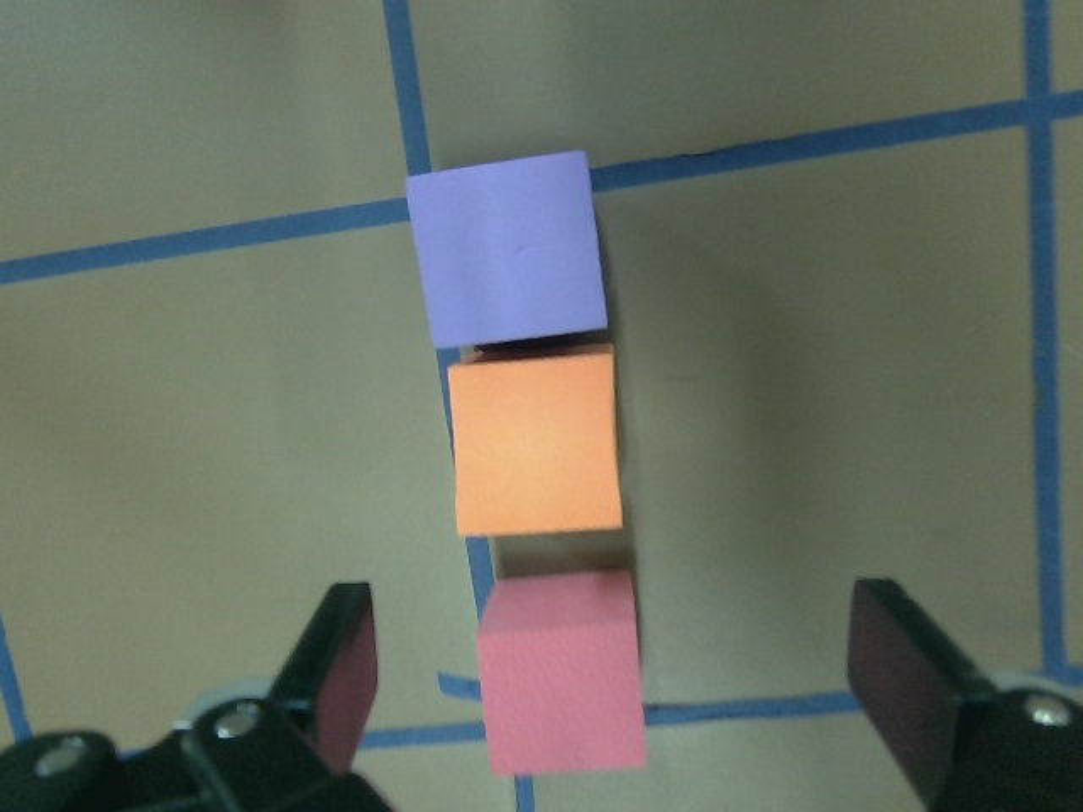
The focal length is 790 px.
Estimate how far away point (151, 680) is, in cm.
37.1
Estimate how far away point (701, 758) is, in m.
0.358
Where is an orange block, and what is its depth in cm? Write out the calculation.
Location: (532, 418)
Edges: (530, 358), (541, 532)
Size in the image = √((541 - 530)² + (532 - 358)²) = 174 px
Actual size ≈ 6.2 cm
Distance = focal length × actual size / size in the image = 790 × 6.2 / 174 = 28.1 cm
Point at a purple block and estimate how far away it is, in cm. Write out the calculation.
Location: (505, 235)
Edges: (419, 263), (596, 239)
Size in the image = √((596 - 419)² + (263 - 239)²) = 179 px
Actual size ≈ 6.0 cm
Distance = focal length × actual size / size in the image = 790 × 6.0 / 179 = 26.5 cm
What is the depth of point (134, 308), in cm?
34.1
